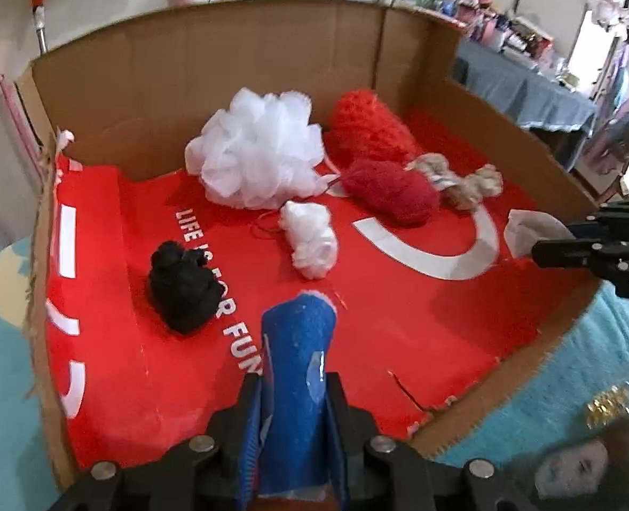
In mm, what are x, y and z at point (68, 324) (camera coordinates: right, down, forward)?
(-117, 29, 122)

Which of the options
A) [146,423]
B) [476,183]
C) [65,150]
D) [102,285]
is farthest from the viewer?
[476,183]

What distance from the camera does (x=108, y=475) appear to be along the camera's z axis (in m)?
0.054

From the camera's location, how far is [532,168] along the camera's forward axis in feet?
0.782

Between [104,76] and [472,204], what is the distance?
0.293 meters

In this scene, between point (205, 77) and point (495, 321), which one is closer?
point (495, 321)

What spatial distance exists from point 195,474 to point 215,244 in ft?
0.536

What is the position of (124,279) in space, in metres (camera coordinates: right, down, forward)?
(-0.106, 0.011, 0.161)

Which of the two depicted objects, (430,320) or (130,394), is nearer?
(130,394)

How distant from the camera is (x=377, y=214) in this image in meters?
0.240

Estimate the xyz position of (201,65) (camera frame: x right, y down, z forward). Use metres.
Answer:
(-0.079, -0.143, 0.202)

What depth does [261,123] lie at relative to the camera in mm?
194

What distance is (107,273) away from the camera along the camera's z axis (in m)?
0.157

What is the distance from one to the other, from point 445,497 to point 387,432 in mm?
73

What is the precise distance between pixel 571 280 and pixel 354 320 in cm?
18.8

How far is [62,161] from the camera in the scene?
0.174 m

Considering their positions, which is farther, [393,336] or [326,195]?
[326,195]

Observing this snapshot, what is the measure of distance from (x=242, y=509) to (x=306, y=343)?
6.2 centimetres

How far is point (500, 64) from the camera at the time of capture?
0.729 m

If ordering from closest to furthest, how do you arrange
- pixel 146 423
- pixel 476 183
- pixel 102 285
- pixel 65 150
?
pixel 146 423 → pixel 102 285 → pixel 65 150 → pixel 476 183

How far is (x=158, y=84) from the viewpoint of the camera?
194 mm

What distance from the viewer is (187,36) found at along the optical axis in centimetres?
17.9

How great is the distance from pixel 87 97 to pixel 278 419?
23.3cm
